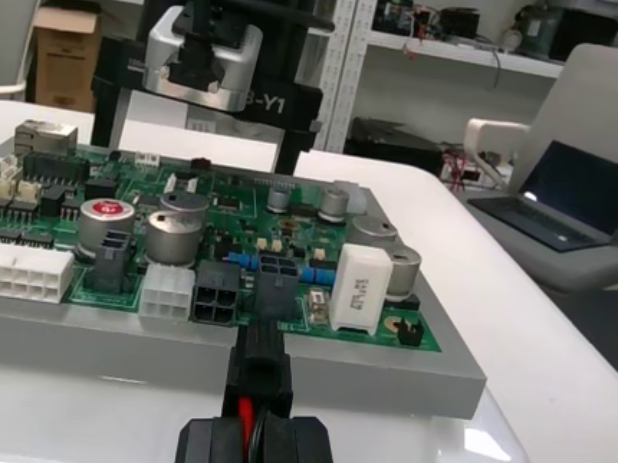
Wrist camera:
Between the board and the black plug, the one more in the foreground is the black plug.
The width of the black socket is 0.5 in.
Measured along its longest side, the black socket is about 0.7 in.
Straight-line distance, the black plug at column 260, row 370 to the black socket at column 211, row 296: 2.1 in.
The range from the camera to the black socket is 6.5 in.
